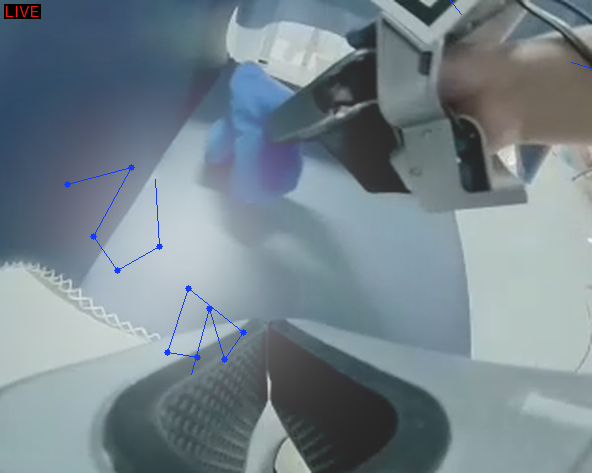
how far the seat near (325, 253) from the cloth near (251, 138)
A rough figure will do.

13 centimetres

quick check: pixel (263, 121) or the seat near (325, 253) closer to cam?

pixel (263, 121)

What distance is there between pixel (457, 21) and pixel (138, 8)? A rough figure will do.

19 centimetres

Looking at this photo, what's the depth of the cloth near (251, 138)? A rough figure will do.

22 centimetres

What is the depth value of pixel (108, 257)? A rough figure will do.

20 centimetres

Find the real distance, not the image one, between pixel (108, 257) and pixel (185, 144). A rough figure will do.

14 centimetres

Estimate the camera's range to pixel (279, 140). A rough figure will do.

21 centimetres

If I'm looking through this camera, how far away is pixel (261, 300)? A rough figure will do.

23 centimetres

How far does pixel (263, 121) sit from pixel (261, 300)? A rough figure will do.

15 centimetres

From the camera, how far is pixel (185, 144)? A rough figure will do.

27 centimetres

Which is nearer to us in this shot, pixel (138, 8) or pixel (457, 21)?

pixel (457, 21)

